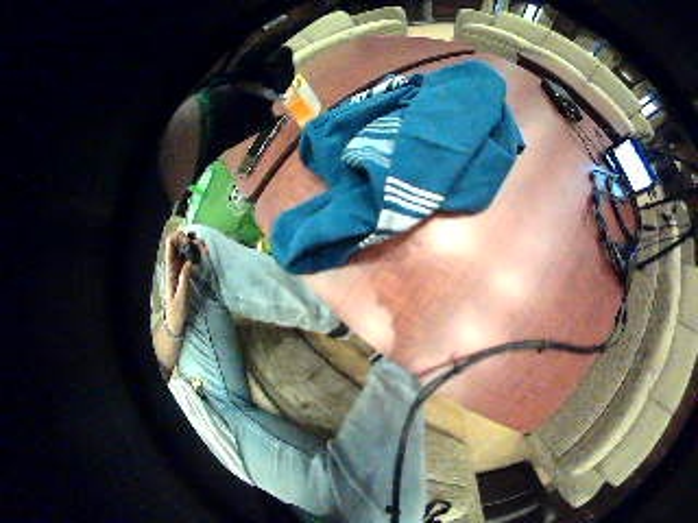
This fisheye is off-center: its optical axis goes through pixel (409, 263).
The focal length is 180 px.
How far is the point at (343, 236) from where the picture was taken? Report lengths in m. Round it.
Looks like 0.16 m.
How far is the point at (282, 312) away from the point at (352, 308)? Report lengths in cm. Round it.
Approximately 29 cm.
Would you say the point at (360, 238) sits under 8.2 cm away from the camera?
no
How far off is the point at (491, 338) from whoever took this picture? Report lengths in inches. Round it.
Its depth is about 7 in.
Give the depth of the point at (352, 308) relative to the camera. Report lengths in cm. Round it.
20 cm or so.
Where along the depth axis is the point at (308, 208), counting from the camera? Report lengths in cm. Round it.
Looks like 20 cm.
